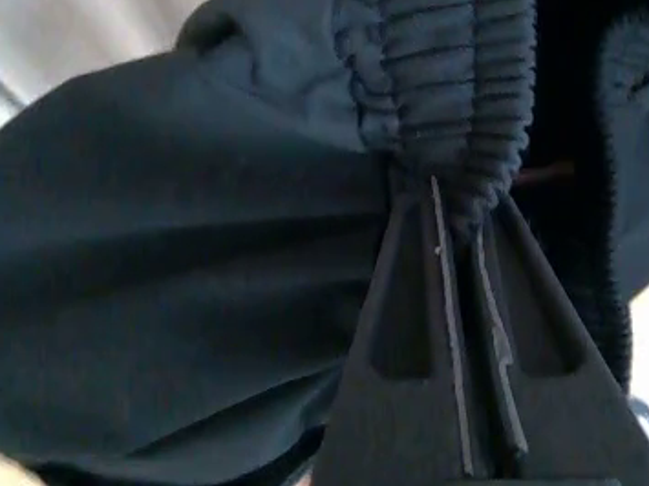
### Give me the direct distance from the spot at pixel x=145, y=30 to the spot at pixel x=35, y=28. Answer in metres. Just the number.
0.152

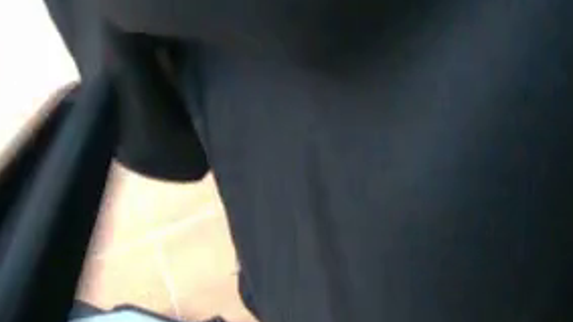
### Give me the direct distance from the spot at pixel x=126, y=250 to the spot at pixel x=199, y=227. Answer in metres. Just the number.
0.129

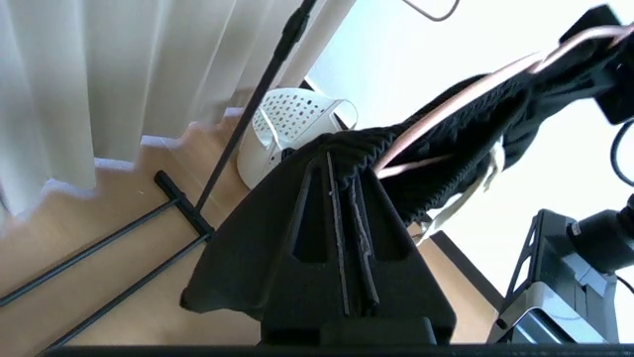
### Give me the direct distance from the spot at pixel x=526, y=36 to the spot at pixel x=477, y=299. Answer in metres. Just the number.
1.171

